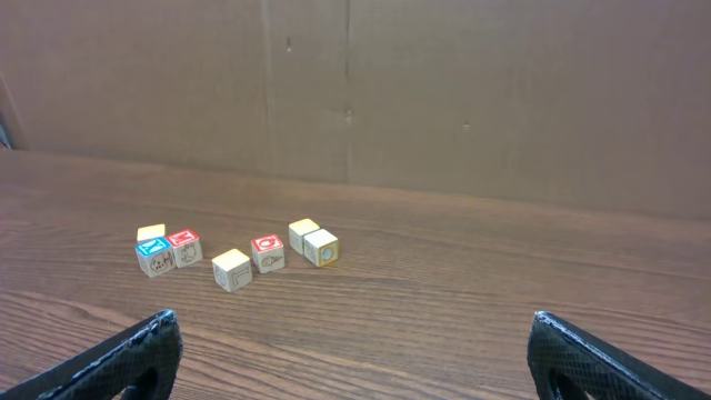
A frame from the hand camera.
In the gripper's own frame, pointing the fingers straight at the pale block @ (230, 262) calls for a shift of 132 millimeters left and 152 millimeters down.
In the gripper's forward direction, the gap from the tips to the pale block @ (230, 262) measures 249 millimeters.
